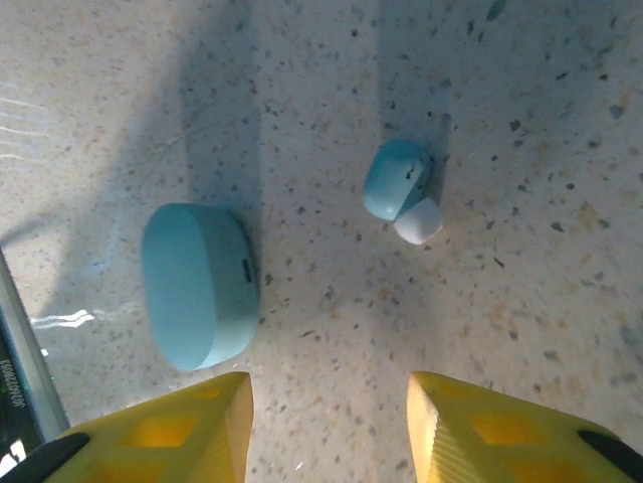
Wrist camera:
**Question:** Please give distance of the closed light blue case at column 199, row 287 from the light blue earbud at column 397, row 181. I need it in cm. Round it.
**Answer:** about 7 cm

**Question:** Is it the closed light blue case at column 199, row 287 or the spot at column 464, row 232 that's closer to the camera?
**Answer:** the spot at column 464, row 232

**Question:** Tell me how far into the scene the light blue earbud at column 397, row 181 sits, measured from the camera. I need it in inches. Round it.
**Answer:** about 4 in

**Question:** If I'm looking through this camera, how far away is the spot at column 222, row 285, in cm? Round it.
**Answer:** about 13 cm

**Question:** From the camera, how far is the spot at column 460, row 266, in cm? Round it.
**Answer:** about 10 cm

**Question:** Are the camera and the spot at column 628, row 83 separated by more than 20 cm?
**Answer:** nope

